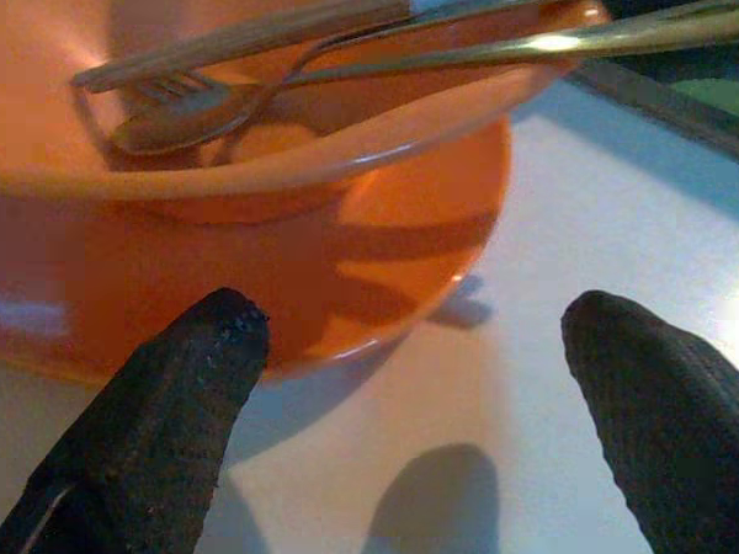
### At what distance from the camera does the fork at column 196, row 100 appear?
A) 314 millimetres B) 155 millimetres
B) 155 millimetres

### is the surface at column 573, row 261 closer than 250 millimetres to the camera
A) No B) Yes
B) Yes

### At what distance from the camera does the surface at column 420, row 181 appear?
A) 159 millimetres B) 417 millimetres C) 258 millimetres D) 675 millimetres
A) 159 millimetres

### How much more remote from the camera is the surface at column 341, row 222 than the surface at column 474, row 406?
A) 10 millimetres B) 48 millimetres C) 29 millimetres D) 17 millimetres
C) 29 millimetres

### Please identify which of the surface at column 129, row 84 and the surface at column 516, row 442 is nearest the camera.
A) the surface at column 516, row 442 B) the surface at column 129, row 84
A) the surface at column 516, row 442

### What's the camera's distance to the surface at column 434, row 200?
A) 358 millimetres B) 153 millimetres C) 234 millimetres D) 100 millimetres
B) 153 millimetres

